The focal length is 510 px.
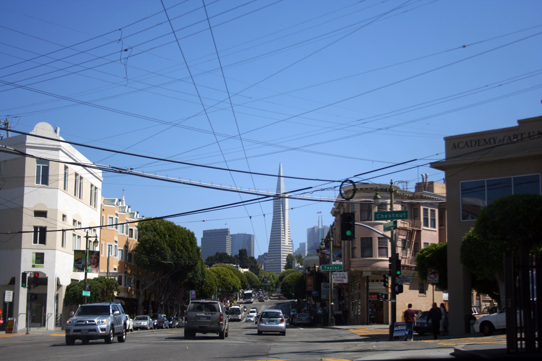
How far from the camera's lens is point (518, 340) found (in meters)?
12.9

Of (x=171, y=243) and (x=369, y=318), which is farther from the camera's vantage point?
(x=171, y=243)

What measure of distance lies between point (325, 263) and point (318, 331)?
111 feet

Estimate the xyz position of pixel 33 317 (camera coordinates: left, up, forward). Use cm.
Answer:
(2002, -1154, 4328)

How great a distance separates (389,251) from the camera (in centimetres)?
4859

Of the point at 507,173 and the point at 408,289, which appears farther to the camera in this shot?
the point at 408,289

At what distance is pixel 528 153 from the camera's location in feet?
84.3

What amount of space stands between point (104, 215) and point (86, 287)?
19.2 m

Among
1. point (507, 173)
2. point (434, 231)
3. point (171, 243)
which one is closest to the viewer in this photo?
point (507, 173)

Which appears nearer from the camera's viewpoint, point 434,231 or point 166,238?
point 434,231

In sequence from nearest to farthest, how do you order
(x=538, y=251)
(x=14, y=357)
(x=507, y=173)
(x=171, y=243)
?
(x=14, y=357), (x=538, y=251), (x=507, y=173), (x=171, y=243)

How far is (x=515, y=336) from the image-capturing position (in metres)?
12.6

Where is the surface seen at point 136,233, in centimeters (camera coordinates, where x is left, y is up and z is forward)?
(1802, -718, 6906)

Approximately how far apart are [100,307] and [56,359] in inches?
276

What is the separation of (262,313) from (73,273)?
26.1 m

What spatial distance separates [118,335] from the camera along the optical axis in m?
21.5

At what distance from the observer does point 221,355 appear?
49.3 feet

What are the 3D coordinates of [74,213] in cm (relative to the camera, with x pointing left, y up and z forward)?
(1840, -313, 4825)

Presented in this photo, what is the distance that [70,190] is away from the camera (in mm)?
47156

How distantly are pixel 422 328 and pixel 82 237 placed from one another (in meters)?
35.9

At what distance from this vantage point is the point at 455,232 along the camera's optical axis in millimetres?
28297

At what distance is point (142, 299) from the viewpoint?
65812 millimetres

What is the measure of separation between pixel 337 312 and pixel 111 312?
39211 mm
